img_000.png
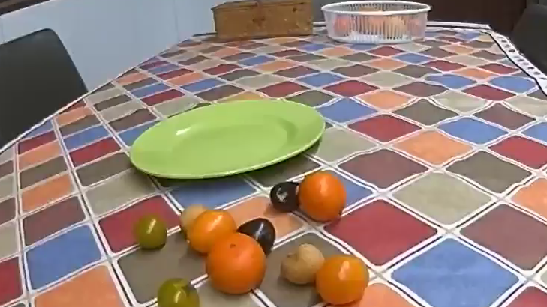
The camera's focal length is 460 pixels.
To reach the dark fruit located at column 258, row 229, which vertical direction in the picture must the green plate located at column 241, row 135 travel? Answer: down
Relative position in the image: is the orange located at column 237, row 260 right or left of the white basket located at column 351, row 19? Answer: left
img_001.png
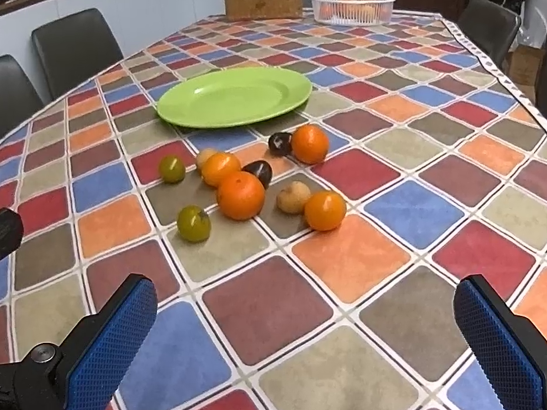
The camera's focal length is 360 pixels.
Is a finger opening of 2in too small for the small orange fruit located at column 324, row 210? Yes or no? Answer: no
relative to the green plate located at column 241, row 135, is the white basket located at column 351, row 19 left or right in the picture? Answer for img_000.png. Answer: right
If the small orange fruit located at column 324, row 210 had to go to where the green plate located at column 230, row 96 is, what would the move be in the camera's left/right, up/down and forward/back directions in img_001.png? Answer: left by 5.0in, then up by 5.5in, then forward by 10.0in
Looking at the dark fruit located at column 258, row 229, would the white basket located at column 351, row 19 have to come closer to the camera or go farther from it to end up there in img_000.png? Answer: closer
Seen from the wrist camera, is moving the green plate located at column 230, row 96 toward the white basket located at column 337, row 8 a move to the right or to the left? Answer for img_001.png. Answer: right
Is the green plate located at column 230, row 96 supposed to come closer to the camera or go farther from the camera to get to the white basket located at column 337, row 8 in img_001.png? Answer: farther
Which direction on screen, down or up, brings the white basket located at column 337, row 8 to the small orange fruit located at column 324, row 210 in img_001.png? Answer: down
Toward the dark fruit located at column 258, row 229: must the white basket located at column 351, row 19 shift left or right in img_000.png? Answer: left
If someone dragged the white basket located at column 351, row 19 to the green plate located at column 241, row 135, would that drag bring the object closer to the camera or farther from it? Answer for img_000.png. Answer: closer
